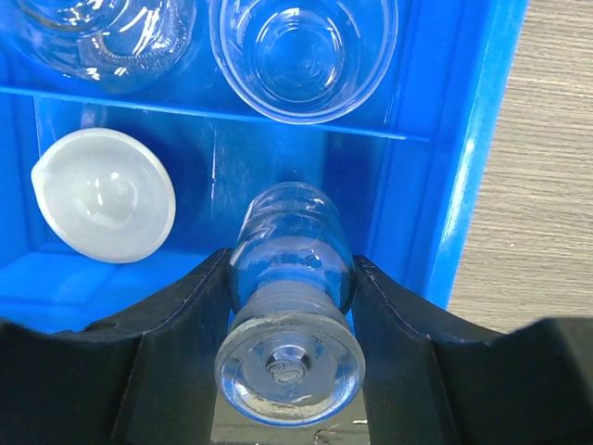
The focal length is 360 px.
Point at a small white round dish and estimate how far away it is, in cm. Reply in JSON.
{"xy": [104, 189], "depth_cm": 17.1}
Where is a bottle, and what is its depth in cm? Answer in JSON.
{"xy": [289, 366], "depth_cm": 8.9}
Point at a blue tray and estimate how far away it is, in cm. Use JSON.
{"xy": [398, 162], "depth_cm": 16.8}
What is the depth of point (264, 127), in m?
0.19
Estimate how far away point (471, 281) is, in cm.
22.3
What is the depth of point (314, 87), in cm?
17.3
